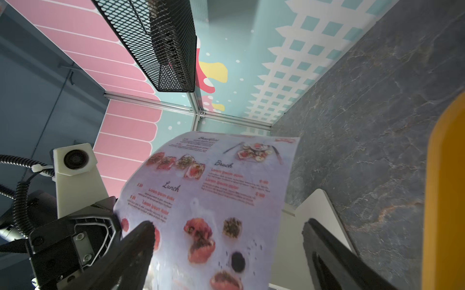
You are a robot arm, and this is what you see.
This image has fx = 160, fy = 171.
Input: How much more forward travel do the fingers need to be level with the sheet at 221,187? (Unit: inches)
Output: 1.0 in
